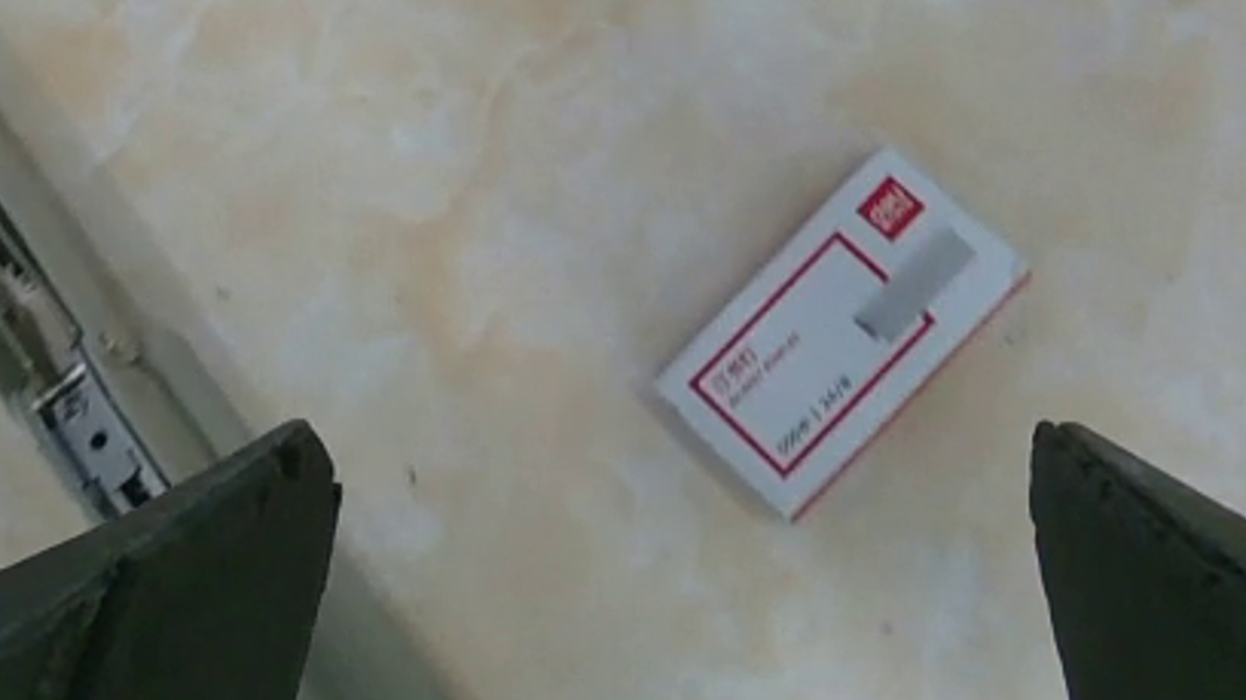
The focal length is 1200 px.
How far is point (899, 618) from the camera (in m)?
0.236
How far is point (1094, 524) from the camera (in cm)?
12.4
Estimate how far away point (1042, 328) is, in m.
0.240
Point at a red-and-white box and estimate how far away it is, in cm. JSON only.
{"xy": [865, 301], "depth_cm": 23.3}
